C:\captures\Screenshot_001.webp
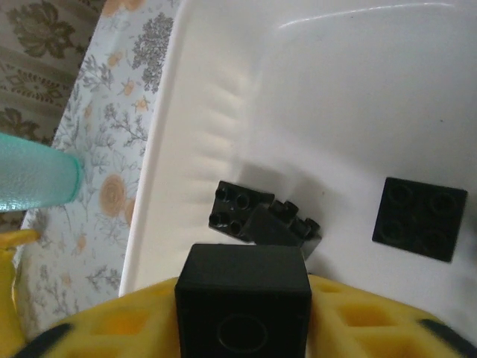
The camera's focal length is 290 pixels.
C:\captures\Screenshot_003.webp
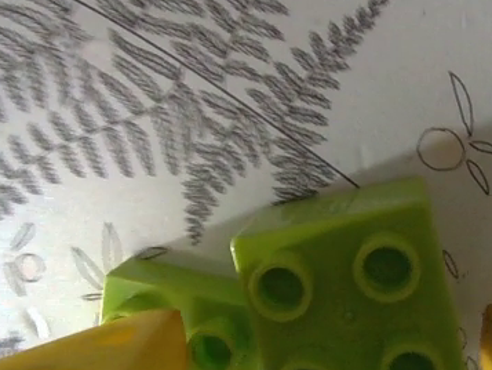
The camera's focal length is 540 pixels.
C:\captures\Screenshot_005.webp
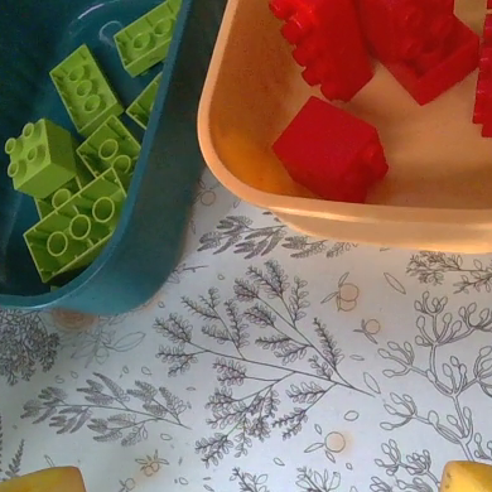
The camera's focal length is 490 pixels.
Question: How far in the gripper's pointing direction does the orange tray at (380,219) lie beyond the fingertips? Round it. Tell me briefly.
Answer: Still 4 inches.

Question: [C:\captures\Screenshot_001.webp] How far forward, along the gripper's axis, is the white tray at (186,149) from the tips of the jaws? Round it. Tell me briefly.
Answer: 4 inches forward.

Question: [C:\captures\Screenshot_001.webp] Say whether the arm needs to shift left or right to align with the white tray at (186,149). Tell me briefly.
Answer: Looks like left.

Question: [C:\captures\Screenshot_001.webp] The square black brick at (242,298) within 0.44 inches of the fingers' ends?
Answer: Nope

